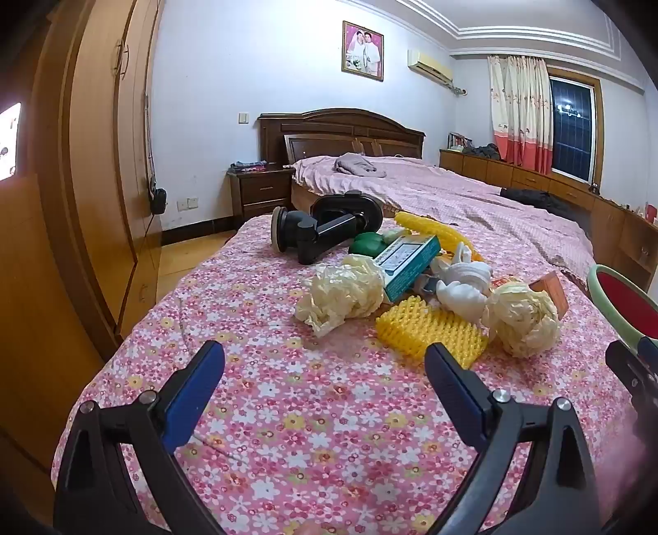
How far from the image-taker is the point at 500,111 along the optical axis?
7.445ft

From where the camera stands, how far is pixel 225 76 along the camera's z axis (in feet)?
4.82

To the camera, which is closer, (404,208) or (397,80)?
(404,208)

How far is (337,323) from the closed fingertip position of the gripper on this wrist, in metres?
0.07

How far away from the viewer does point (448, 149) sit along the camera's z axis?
119.62 inches

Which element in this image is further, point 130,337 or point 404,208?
point 404,208

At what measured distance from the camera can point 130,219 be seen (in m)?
0.74

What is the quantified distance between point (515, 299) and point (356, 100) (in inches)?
106.90

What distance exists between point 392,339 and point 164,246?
2.12 metres

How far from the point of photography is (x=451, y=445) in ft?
0.35

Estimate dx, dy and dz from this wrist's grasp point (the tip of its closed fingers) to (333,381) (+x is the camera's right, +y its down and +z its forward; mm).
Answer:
(6, 38, 28)

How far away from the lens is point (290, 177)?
182.4 centimetres

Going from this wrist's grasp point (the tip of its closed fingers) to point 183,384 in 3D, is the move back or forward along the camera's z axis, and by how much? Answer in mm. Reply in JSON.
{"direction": "back", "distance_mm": 59}

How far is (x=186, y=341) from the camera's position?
0.599 ft

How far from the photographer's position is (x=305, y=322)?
0.20 meters

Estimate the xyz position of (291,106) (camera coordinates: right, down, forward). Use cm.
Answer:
(-30.2, -148.1, 189.0)

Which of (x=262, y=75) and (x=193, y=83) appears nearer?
(x=193, y=83)

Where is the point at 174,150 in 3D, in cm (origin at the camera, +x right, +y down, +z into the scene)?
(-118.4, -95.4, 155.5)

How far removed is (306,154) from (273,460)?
7.347 feet

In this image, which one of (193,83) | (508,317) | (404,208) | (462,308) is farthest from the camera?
(193,83)

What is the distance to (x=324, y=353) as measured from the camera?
0.599 feet

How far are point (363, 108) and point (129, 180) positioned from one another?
2349 millimetres

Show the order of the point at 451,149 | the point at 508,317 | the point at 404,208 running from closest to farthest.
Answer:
the point at 508,317, the point at 404,208, the point at 451,149

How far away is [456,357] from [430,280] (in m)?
0.09

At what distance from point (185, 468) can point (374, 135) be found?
9.422 feet

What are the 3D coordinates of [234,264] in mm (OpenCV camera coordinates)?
(-113, -10, 299)

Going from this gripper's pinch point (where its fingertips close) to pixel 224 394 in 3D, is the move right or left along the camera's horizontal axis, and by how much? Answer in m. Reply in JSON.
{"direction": "left", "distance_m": 0.066}
